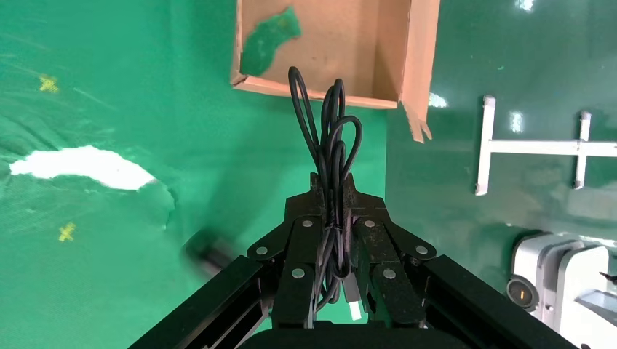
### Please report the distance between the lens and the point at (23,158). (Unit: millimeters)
It's roughly 245 mm from the lens.

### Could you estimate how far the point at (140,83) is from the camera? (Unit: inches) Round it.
Close to 11 in.

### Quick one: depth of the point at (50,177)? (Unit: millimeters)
Approximately 254 mm.

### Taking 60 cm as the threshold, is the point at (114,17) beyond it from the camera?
No.

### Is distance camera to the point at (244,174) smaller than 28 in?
Yes.

